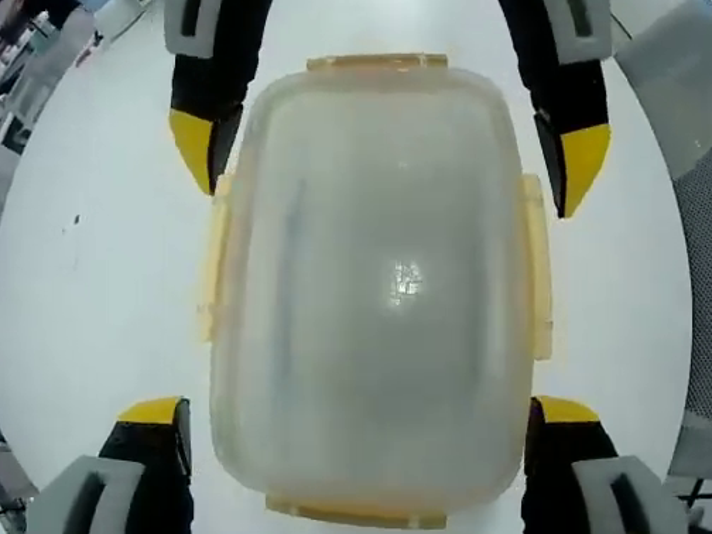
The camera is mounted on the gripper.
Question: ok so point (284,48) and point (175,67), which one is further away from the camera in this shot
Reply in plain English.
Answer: For point (284,48) versus point (175,67), the deeper object is point (284,48).

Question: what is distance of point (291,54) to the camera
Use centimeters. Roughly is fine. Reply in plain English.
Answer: The camera is separated from point (291,54) by 21 cm.

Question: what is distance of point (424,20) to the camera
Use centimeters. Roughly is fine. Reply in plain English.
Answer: Point (424,20) appears at a camera distance of 20 cm.

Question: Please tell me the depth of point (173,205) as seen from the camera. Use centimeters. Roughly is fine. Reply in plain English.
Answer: Along the camera's viewing axis, point (173,205) is 20 cm out.

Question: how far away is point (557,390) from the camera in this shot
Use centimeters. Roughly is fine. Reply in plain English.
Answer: The estimated depth of point (557,390) from the camera is 13 cm.

